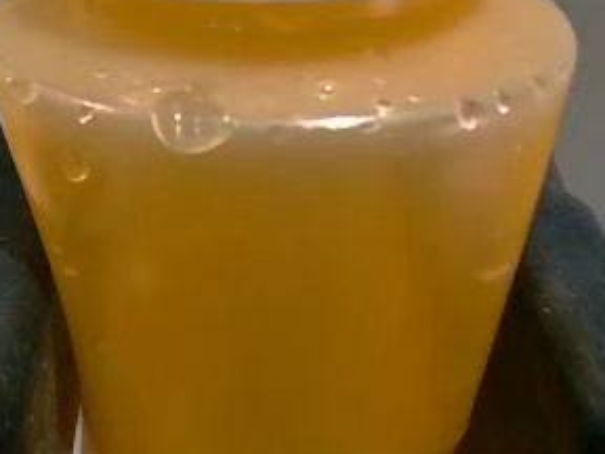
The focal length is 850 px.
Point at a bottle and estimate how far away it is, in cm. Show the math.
Pixel: (280, 232)
Opposite edges: (3, 128), (557, 128)
Size in the image = 557 - 3 = 554 px
Real size ≈ 4.1 cm
Depth = focal length * real size / size in the image = 850 * 4.1 / 554 = 6.3 cm
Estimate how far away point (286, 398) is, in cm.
6.6
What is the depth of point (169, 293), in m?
0.062
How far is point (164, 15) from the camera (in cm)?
6.2
